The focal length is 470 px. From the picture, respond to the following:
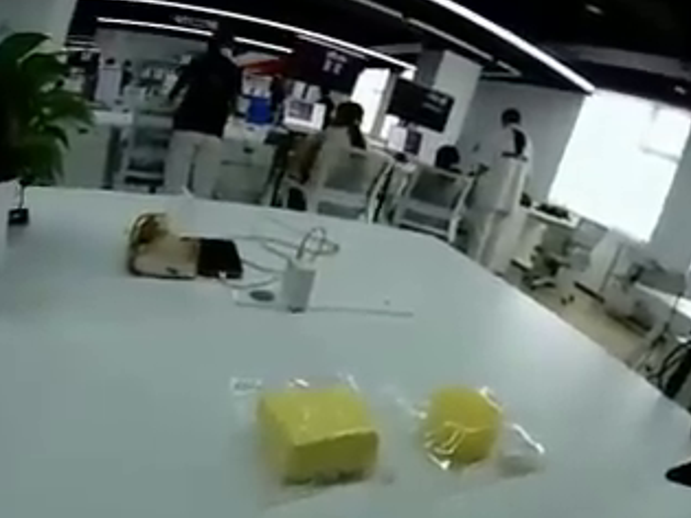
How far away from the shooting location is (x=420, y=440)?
0.43m

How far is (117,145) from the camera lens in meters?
2.94

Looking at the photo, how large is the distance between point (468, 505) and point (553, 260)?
4772 mm

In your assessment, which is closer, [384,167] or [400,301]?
[400,301]

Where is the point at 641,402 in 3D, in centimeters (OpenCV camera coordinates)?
(51.5, 23.4, 66.0)

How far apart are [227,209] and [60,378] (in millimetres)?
795

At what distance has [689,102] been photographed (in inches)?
159.74

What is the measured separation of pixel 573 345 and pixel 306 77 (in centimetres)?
329.6

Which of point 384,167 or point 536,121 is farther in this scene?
point 536,121

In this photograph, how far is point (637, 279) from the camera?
4.37 metres

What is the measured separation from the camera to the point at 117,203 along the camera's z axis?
99.1 cm

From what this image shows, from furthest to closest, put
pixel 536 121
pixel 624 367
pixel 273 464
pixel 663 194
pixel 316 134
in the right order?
1. pixel 536 121
2. pixel 663 194
3. pixel 316 134
4. pixel 624 367
5. pixel 273 464

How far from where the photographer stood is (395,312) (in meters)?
0.75

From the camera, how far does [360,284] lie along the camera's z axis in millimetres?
847

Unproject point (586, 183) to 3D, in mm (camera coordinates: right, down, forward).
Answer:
(2971, -1068, 5255)

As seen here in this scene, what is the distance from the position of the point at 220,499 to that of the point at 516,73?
7.41 metres

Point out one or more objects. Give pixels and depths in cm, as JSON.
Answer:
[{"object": "smaller block", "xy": [461, 422], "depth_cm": 42.0}, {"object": "larger block", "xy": [316, 431], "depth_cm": 34.9}, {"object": "small white cup", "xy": [297, 286], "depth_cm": 65.5}]

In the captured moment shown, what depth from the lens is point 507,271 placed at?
472.5 cm
